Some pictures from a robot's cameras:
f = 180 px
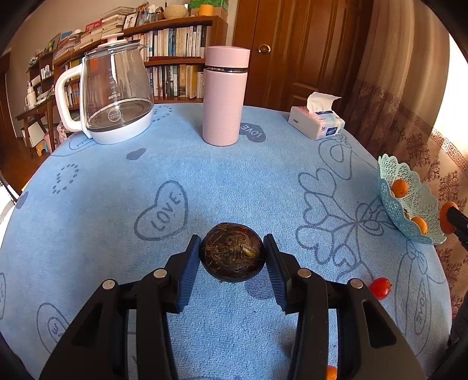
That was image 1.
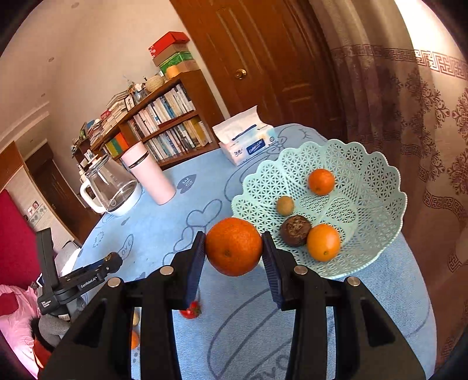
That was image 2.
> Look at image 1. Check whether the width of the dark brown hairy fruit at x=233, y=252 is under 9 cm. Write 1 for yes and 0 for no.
1
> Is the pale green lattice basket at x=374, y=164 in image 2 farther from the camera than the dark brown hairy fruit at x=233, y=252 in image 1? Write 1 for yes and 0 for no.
1
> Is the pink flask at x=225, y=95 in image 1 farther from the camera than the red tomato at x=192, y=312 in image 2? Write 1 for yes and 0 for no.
1
